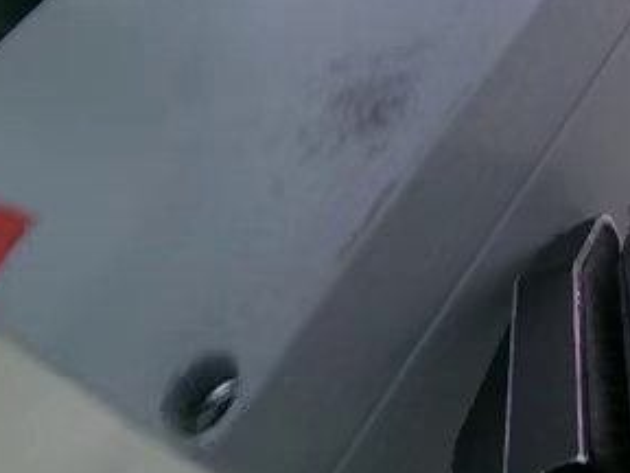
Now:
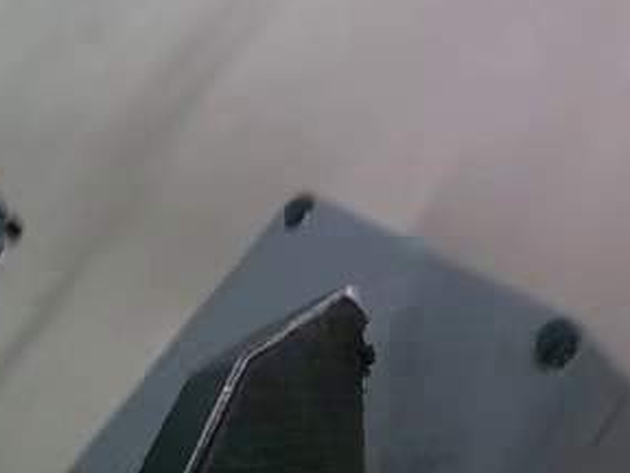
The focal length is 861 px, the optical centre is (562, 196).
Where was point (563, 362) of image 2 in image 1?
moved
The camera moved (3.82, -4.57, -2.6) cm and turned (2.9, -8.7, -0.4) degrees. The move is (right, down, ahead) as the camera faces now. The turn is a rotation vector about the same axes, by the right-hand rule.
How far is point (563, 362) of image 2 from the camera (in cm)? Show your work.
Match in image 1: it moved, so can't triangulate
Estimated depth ≈ 12.1 cm
